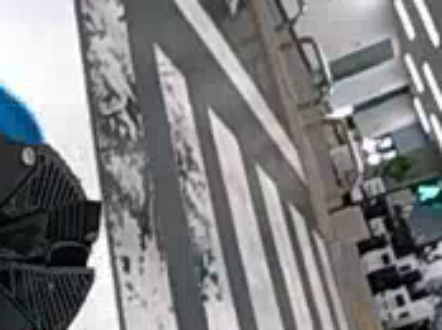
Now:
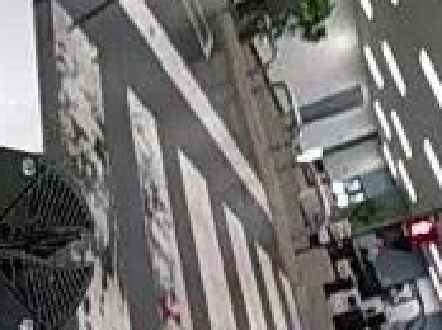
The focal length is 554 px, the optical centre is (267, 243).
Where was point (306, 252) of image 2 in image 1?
[339, 211]
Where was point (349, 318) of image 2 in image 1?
[383, 276]
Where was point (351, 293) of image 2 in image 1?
[385, 251]
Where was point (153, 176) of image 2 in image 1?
[185, 136]
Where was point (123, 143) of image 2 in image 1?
[154, 103]
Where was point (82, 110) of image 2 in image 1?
[112, 69]
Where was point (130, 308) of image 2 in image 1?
[169, 268]
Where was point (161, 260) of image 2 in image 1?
[196, 220]
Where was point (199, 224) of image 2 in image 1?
[232, 184]
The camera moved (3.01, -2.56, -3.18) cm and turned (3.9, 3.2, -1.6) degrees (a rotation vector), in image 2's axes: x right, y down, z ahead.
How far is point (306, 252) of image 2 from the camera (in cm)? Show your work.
In image 1: (339, 211)
Lens distortion: small
Corrected for the turn = (339, 211) rotated by (-3.9, -3.2, 1.6) degrees = (308, 250)
Disparity in x = 308 - 306 = 2 px, too small to triangulate
Estimated depth ≈ 729.2 cm
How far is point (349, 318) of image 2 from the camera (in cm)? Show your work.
In image 1: (383, 276)
Lens distortion: small
Corrected for the turn = (383, 276) rotated by (-3.9, -3.2, 1.6) degrees = (350, 316)
Disparity in y = 316 - 318 = -2 px, too small to triangulate
Estimated depth ≈ 960.5 cm
